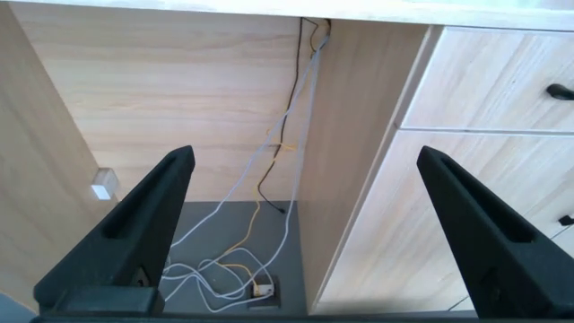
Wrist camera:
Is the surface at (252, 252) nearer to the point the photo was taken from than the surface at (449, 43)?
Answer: nope
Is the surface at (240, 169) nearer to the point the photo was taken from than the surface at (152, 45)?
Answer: nope
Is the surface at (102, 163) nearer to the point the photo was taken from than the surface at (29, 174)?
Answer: nope
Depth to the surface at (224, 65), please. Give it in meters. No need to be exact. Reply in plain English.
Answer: The camera sees the surface at (224, 65) at a depth of 0.81 m.
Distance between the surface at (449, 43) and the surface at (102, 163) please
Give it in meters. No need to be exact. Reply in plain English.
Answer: The surface at (449, 43) and the surface at (102, 163) sit about 1.10 m from each other.
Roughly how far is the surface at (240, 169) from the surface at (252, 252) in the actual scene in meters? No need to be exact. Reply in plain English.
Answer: The actual distance between the surface at (240, 169) and the surface at (252, 252) is close to 0.30 m.
